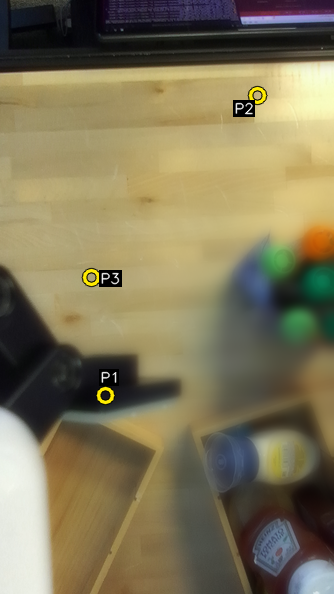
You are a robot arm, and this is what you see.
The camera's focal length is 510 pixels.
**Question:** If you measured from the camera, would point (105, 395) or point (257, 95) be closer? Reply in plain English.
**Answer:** Point (105, 395) is nearer the lens.

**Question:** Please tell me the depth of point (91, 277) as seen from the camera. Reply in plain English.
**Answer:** Depth: 638 mm.

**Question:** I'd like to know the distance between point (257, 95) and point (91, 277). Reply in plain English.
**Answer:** I'd say 303 mm.

